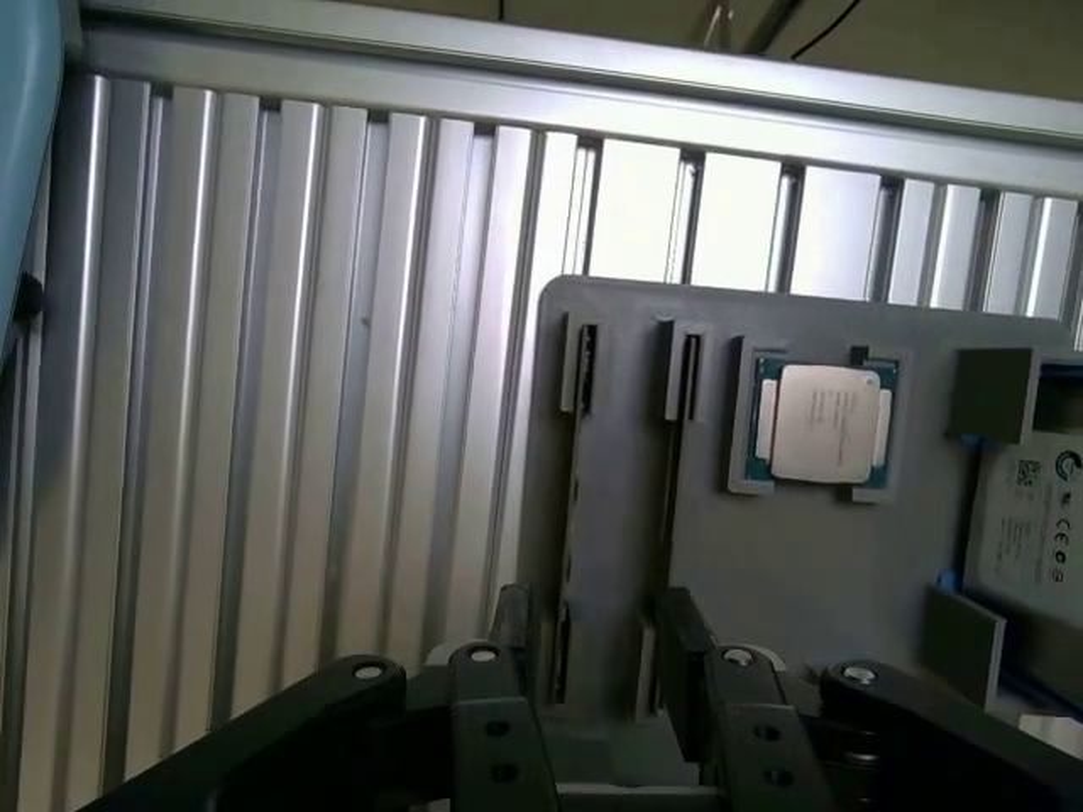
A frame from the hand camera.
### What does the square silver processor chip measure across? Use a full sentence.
Edge to edge, the square silver processor chip spans 3.9 centimetres.

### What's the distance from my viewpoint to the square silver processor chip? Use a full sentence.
As far as I can tell, the square silver processor chip is 24.3 centimetres from the camera.

